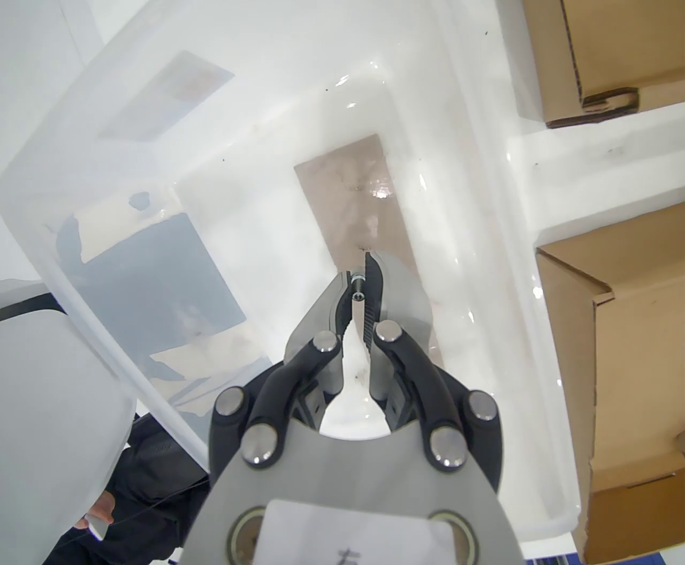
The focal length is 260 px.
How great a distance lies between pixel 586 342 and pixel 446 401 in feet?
0.407

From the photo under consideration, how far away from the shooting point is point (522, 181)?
0.159 m

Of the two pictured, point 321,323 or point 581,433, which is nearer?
point 321,323

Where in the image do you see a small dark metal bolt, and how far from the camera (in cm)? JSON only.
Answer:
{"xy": [358, 286], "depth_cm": 11.8}

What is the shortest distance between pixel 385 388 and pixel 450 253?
0.406ft

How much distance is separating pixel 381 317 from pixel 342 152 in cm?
12.0

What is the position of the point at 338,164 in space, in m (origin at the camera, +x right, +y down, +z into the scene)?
(-0.006, -0.072, 0.169)

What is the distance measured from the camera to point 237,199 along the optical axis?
18.6cm

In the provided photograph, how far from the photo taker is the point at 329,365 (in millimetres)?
83

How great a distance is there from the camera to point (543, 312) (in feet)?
0.618

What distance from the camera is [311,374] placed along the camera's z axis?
7.9 centimetres

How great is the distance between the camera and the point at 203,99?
165 mm

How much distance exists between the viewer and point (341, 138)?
0.163 m

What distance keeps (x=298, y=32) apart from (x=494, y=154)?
0.141 meters

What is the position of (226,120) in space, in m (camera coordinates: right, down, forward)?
(-0.084, -0.103, 0.168)

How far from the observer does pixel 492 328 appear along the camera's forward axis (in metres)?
0.199

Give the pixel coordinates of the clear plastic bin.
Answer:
(482, 258)

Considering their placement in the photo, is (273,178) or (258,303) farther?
(258,303)

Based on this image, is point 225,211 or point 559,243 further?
point 225,211
